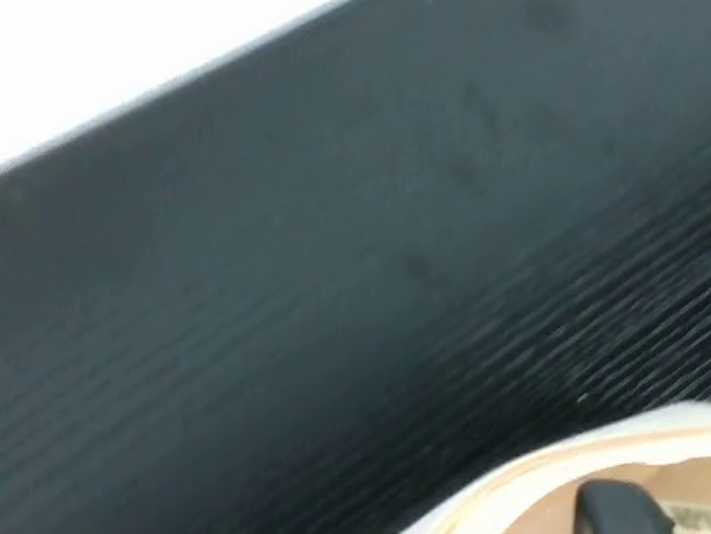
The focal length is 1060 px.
I need the actual distance from pixel (271,161) to pixel (430,443), not the on-screen one.
Options: 20.4 cm | 10.7 cm
10.7 cm
Distance from pixel (315,228) to pixel (479,170)?
Options: 9.2 cm | 6.3 cm
6.3 cm
Please tell me the depth of pixel (574,106) as seen from the camera.
Options: 38.7 cm | 75.9 cm
38.7 cm
Pixel (67,53) and pixel (534,300): distance?
Options: 30.0 cm | 17.2 cm
17.2 cm
